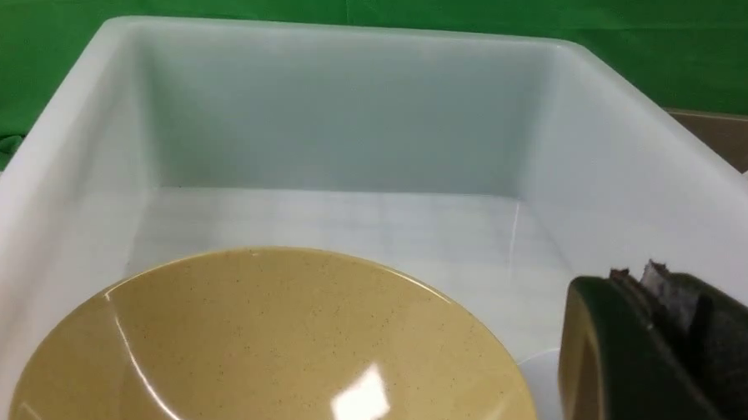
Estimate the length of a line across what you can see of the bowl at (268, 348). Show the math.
Actual span: about 21.5 cm
Edge pixels: (44, 339), (497, 339)
Span in the image = 497 - 44 = 453 px
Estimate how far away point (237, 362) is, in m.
0.40
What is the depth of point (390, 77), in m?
0.65
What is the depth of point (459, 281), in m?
0.57
